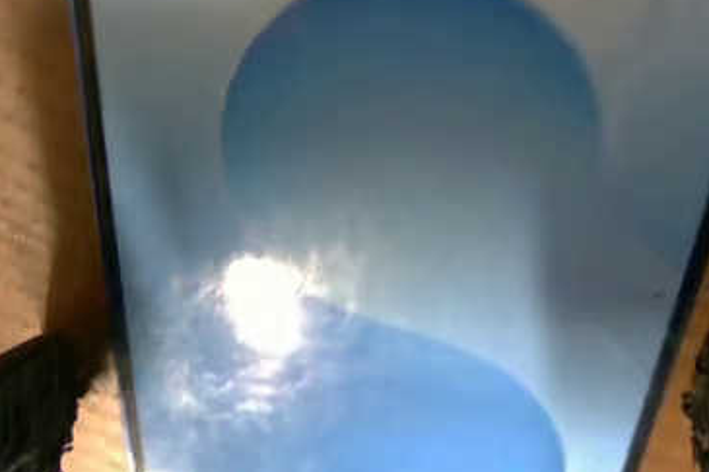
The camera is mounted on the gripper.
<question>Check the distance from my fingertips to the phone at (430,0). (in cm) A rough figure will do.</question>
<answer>6 centimetres.</answer>
